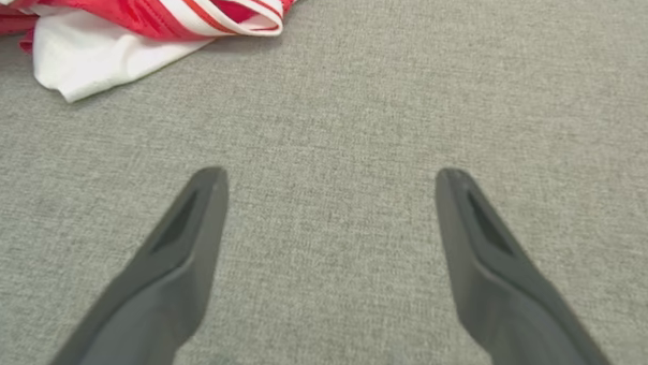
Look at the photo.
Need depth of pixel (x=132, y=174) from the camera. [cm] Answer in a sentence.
The camera is 18.7 cm from pixel (x=132, y=174).

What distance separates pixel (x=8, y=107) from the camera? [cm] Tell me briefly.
20.8 cm.

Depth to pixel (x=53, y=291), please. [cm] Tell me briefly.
15.9 cm from the camera.

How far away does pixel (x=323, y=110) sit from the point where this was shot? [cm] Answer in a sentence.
I'd estimate 20.7 cm.

